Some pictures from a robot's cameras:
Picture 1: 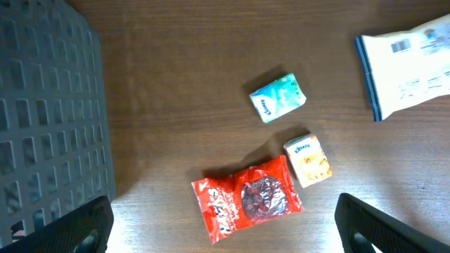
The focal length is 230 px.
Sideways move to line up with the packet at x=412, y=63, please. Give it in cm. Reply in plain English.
Just about 28.3 centimetres right.
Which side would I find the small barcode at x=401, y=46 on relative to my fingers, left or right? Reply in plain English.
My answer: right.
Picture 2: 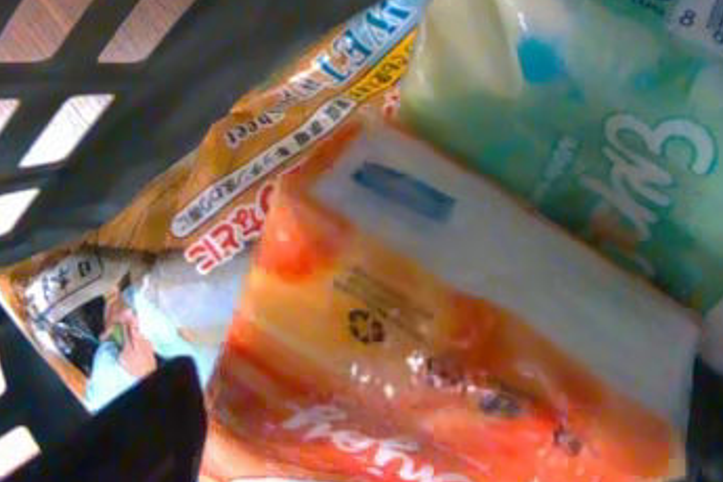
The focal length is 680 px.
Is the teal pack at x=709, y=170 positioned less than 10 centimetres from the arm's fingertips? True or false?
true
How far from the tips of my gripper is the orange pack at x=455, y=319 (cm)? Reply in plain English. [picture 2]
The orange pack at x=455, y=319 is 2.6 centimetres away.
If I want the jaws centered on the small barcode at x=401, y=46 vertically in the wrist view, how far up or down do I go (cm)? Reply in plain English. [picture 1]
Shift 3.2 centimetres up to line up.
